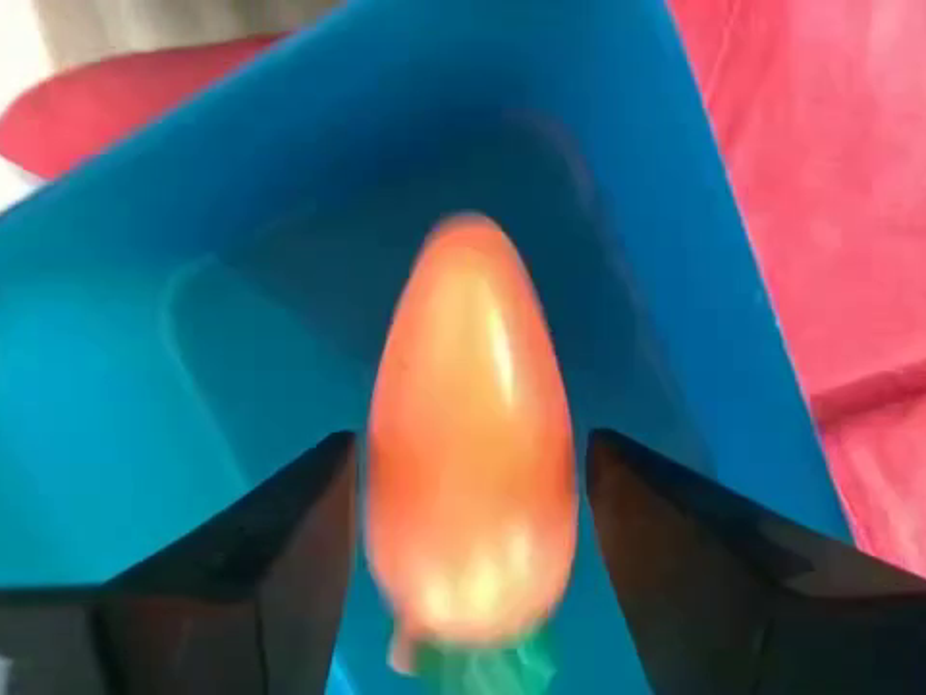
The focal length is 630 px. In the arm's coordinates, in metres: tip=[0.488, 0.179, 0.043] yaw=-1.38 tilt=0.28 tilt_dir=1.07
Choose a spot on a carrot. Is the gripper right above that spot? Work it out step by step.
Carrot: at (471, 435)
Spot straight below the gripper: (480, 454)
Error right in the picture ~ 0.001 m
Error up in the picture ~ 0.008 m
Picture right, in the arm's axes = (cos(yaw), sin(yaw)) = (cos(-1.38), sin(-1.38)) = (0.190, -0.982)
Picture up, in the arm's axes = (-sin(yaw), cos(yaw)) = (0.982, 0.190)
Move = error right * picture right + error up * picture up = 0.001 * (0.190, -0.982) + 0.008 * (0.982, 0.190) = (0.008, 0.001) m
New position = tip + move = (0.488, 0.179) + (0.008, 0.001) = (0.496, 0.180) m
Distance to move = sqrt(0.008**2 + 0.001**2) = 0.008 m
Lined up (within 0.02 m)? 0.008 < 0.02, so yes
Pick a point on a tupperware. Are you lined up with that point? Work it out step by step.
Tupperware: at (81, 367)
Spot straight below the gripper: (480, 454)
Error right in the picture ~ -0.085 m
Error up in the picture ~ 0.009 m
Picture right, in the arm's axes = (cos(yaw), sin(yaw)) = (cos(-1.38), sin(-1.38)) = (0.190, -0.982)
Picture up, in the arm's axes = (-sin(yaw), cos(yaw)) = (0.982, 0.190)
Move = error right * picture right + error up * picture up = -0.085 * (0.190, -0.982) + 0.009 * (0.982, 0.190) = (-0.007, 0.085) m
New position = tip + move = (0.488, 0.179) + (-0.007, 0.085) = (0.481, 0.264) m
Distance to move = sqrt((-0.007)**2 + 0.085**2) = 0.085 m
Lined up (within 0.02 m)? 0.085 >= 0.02, so no
